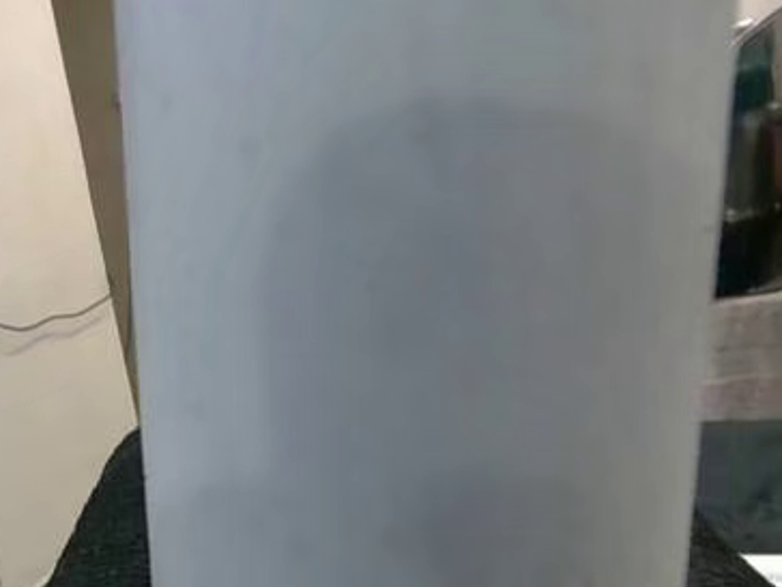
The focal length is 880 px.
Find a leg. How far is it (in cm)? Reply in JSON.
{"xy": [428, 394], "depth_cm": 5.6}
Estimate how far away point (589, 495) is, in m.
0.06
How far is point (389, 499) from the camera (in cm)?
5.7
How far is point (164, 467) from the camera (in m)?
0.06
